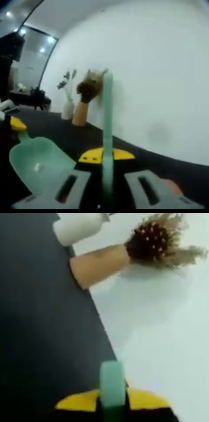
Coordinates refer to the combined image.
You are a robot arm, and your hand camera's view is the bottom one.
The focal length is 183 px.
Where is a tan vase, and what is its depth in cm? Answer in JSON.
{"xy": [98, 264], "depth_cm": 42.4}
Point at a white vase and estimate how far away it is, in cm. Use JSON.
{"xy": [80, 228], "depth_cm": 41.2}
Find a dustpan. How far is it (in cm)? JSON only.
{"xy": [111, 391], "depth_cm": 9.4}
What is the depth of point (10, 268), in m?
0.160
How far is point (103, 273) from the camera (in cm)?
43.5
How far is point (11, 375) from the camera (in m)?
0.107
